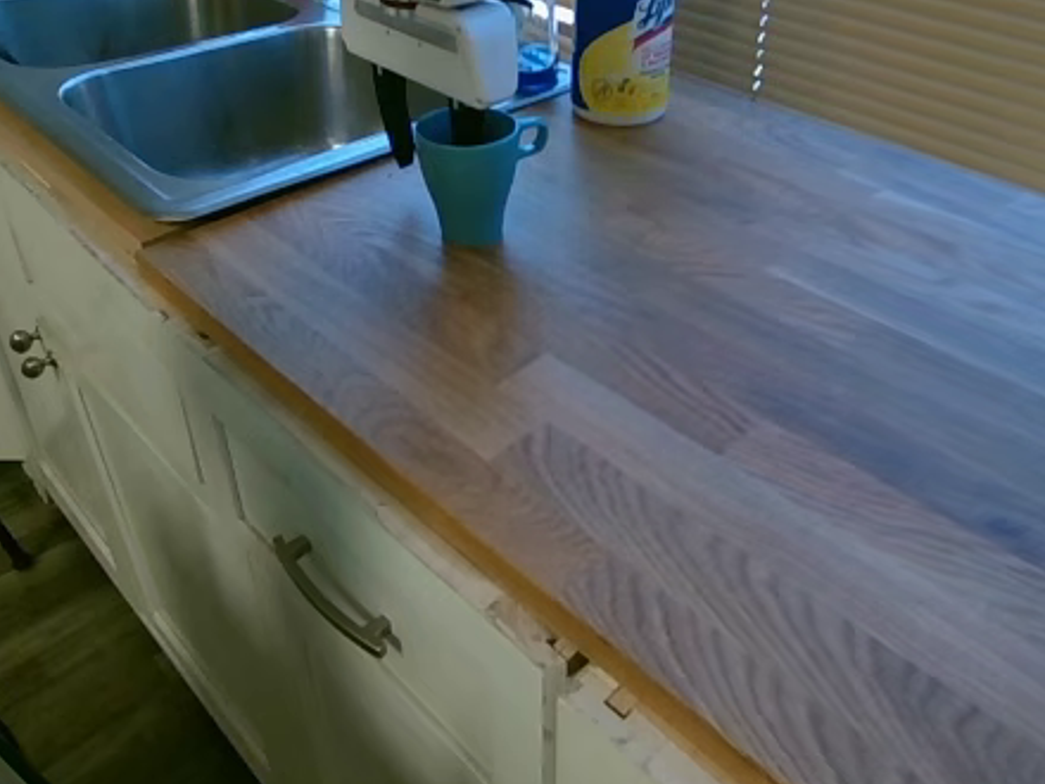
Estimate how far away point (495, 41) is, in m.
0.685
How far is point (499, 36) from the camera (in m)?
0.687
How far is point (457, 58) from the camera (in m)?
0.701
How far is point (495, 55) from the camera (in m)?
0.688
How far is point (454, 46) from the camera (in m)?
0.703
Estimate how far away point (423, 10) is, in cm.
69.3
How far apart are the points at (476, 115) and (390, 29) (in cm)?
10.0
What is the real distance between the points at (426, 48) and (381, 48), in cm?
6.8
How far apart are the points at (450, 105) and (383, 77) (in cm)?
9.6
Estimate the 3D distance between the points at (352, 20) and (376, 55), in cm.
4.0
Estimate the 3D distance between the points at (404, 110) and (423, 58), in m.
0.097
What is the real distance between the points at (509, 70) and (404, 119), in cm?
16.1
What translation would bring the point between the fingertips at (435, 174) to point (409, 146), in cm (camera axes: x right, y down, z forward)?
-2.6, -2.8, 2.0
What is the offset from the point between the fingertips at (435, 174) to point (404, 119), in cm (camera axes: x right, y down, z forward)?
-2.8, -4.9, 0.5
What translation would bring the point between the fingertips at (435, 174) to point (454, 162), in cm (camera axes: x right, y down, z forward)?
2.2, -0.5, -5.3
